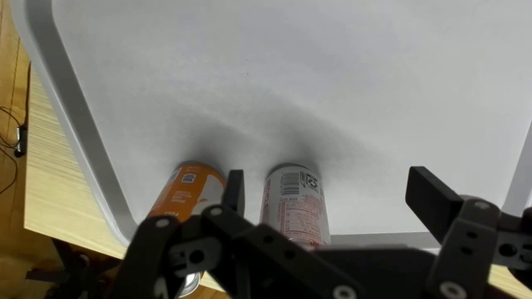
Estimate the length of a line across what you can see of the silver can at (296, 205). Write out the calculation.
Physical size ≈ 5.3 cm
Edge pixels: (260, 211), (324, 201)
Size in pixels = sqrt((324 - 260)^2 + (211 - 201)^2) = 65 px
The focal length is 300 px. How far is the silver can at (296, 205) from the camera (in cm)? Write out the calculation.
Distance from the camera = focal length * physical size / size in pixels = 300 * 5.3 / 65 = 24.5 cm
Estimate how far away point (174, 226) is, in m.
0.107
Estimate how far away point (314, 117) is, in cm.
26.0
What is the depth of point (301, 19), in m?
0.224
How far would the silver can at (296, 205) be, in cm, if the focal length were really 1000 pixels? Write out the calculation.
Distance from the camera = focal length * physical size / size in pixels = 1000 * 5.3 / 65 = 81.5 cm
